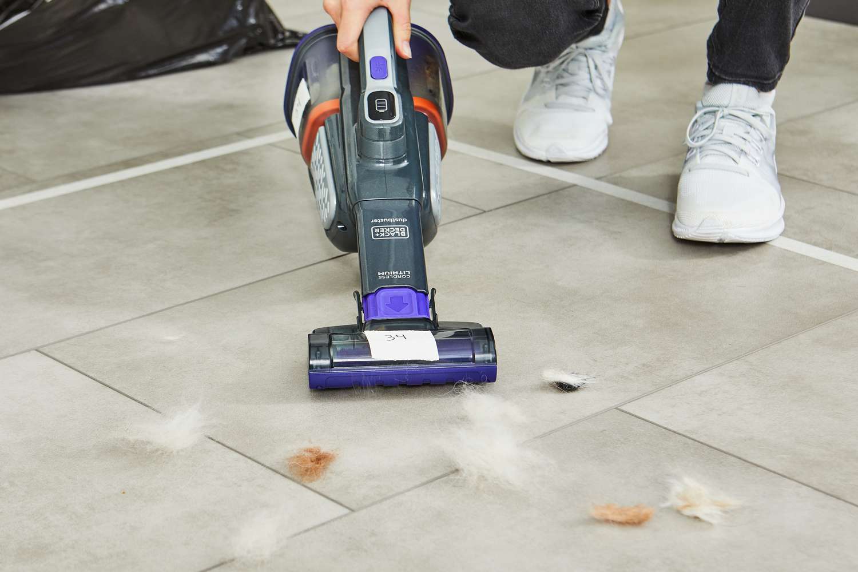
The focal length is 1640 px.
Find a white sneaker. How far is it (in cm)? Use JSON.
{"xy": [731, 169], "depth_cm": 168.8}
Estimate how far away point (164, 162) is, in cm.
196.6
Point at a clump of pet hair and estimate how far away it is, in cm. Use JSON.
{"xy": [491, 443], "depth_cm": 129.5}
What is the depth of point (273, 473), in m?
1.267
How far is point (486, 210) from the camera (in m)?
1.775
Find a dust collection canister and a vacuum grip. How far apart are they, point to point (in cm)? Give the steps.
Dust collection canister: at (328, 89), depth ≈ 153.6 cm
Vacuum grip: at (381, 87), depth ≈ 144.5 cm
Difference across the image ≈ 5.3 cm
Depth difference = 153.6 − 144.5 = 9.1 cm
Straight-line distance = √(difference across the image² + depth difference²) = √(5.3² + 9.1²) = 10.5 cm
